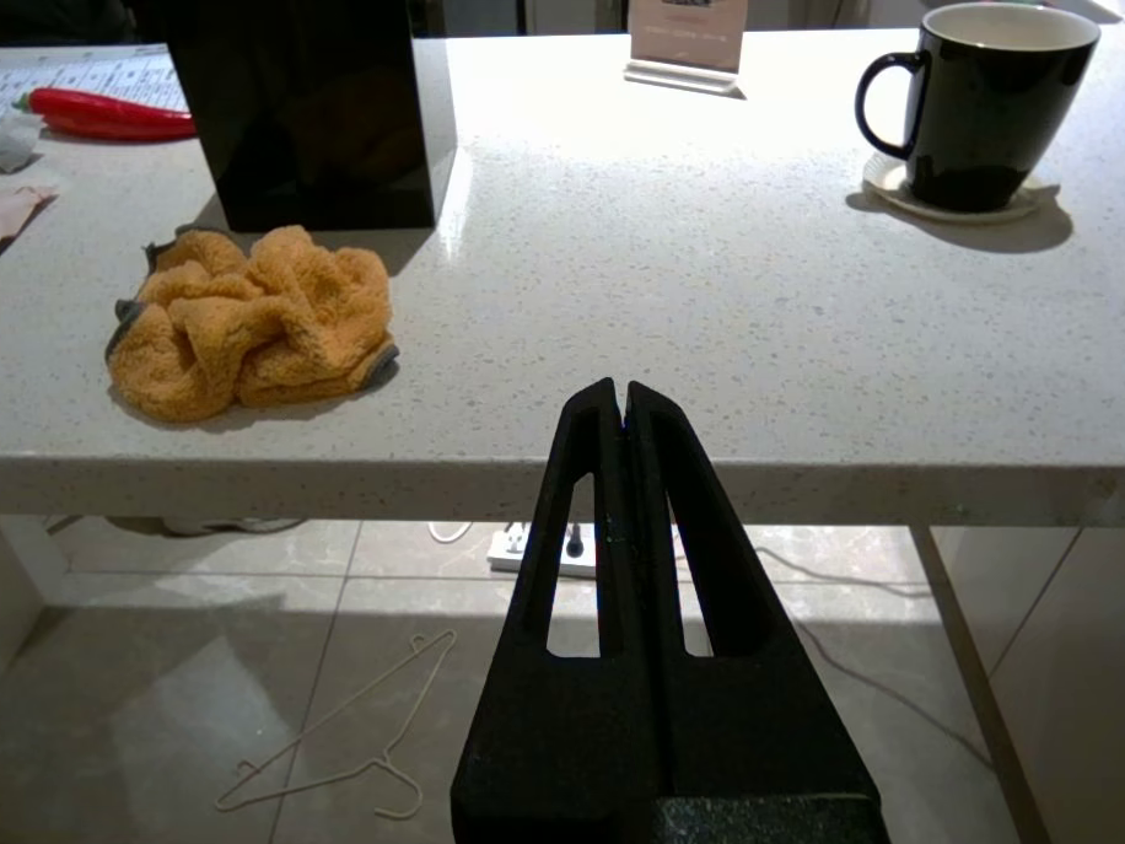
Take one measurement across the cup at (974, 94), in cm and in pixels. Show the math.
Physical size ≈ 10.5 cm
Endpoints: (892, 54), (1055, 135)
Size in pixels = √((1055 − 892)² + (135 − 54)²) = 182 px
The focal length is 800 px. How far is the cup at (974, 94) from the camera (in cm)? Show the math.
Depth = focal length × physical size ÷ size in pixels = 800 × 10.5 ÷ 182 = 46.2 cm
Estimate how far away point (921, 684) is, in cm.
127.3
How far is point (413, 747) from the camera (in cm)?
121.1
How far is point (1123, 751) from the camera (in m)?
0.947
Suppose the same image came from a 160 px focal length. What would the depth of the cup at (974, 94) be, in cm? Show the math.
Depth = focal length × physical size ÷ size in pixels = 160 × 10.5 ÷ 182 = 9.2 cm
